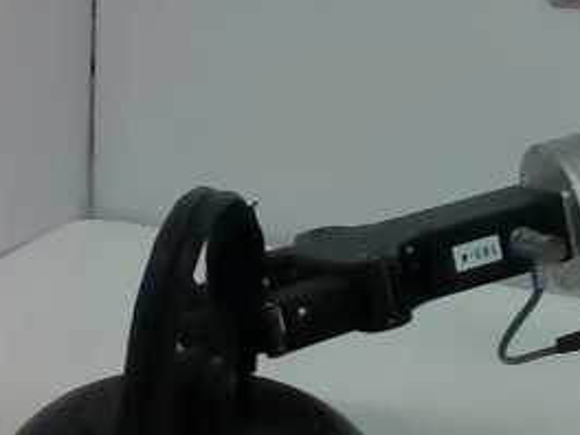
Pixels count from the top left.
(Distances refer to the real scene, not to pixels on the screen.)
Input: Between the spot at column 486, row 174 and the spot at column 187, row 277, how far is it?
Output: 48.5 centimeters
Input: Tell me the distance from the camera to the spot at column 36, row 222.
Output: 85.3 centimeters
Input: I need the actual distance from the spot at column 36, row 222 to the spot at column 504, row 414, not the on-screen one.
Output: 35.0 centimeters
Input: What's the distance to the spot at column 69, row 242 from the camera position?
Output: 85.5 centimeters
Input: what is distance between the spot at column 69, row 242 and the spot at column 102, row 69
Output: 11.9 centimeters
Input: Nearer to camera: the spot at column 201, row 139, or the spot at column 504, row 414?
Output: The spot at column 504, row 414
